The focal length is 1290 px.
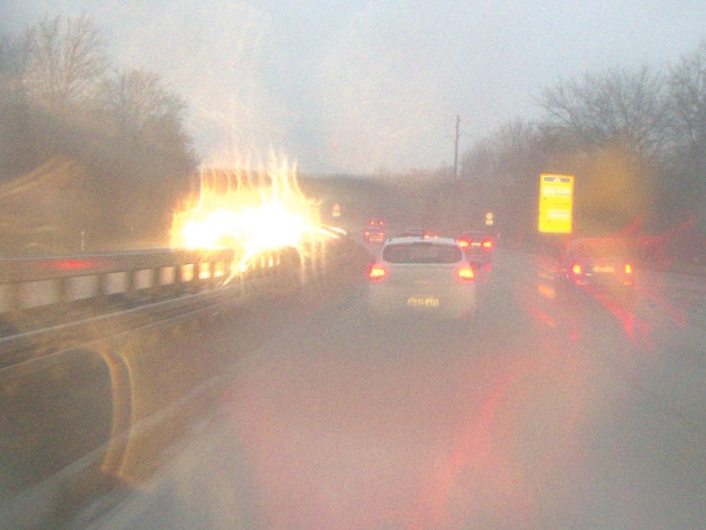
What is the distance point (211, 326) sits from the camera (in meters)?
20.0

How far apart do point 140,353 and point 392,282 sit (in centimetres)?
493

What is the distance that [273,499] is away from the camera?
769 centimetres

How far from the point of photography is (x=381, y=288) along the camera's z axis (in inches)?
735

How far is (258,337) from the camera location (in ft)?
59.0

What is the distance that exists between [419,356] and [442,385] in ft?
1.73

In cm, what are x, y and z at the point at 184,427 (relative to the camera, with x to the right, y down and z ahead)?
(-131, 121, 1029)

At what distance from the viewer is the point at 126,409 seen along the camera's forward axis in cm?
1093

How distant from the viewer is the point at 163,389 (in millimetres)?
12245

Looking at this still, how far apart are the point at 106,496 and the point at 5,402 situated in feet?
9.29

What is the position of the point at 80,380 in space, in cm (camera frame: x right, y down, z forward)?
(-250, 101, 1223)

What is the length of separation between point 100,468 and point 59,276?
3.12m

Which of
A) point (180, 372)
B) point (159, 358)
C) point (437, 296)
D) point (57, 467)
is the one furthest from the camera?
point (437, 296)

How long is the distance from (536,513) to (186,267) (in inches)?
428

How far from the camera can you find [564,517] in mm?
7034

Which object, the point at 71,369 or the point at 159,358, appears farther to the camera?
the point at 159,358

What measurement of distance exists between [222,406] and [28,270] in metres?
2.19

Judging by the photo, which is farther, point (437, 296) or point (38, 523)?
point (437, 296)

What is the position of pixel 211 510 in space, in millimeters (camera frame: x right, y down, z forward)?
(-805, 1346, 7567)

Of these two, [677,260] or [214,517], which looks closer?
[214,517]

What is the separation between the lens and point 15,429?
945 cm

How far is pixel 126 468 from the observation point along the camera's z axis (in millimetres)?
8636

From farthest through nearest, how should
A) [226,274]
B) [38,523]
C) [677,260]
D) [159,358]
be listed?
[677,260] → [226,274] → [159,358] → [38,523]
